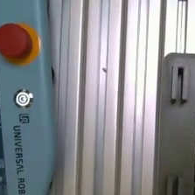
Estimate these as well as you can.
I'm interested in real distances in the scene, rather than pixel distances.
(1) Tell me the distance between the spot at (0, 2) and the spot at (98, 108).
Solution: 131 millimeters
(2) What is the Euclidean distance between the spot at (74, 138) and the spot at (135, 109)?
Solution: 70 millimeters
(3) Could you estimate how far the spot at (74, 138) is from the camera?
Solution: 364 millimeters
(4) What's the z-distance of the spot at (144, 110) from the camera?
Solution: 357 millimeters
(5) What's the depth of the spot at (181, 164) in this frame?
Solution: 336 millimeters
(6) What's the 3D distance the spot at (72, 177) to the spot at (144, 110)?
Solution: 102 millimeters
